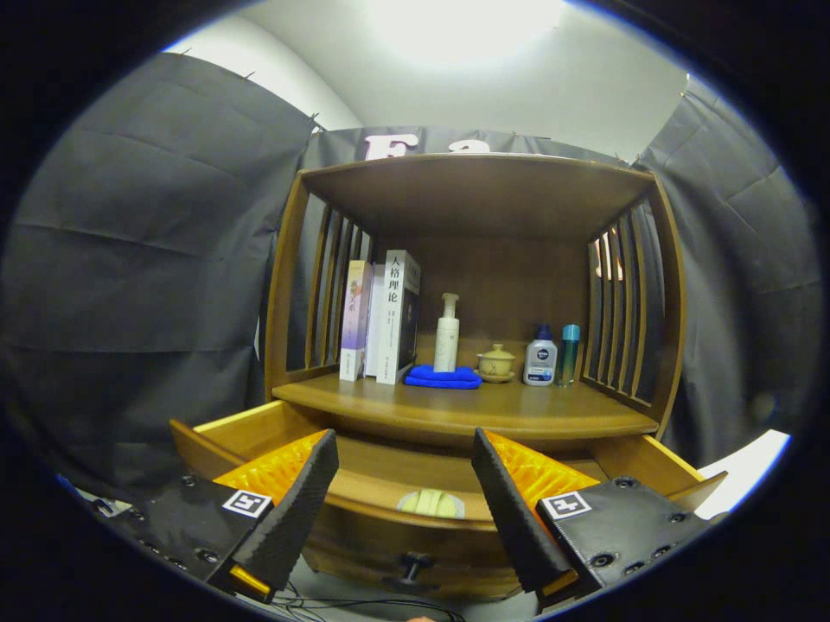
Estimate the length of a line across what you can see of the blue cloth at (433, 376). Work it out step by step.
True size ≈ 12.9 cm
Edge pixels: (406, 376), (481, 378)
Size in the image = sqrt((481 - 406)^2 + (378 - 376)^2) = 75 px
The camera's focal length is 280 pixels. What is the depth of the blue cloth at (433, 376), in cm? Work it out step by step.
Depth = focal length * true size / size in the image = 280 * 12.9 / 75 = 48.2 cm
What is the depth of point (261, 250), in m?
0.927
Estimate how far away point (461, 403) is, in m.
0.387
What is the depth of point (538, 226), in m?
0.532
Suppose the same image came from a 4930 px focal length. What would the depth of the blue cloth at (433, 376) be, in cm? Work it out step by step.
Depth = focal length * true size / size in the image = 4930 * 12.9 / 75 = 848.0 cm
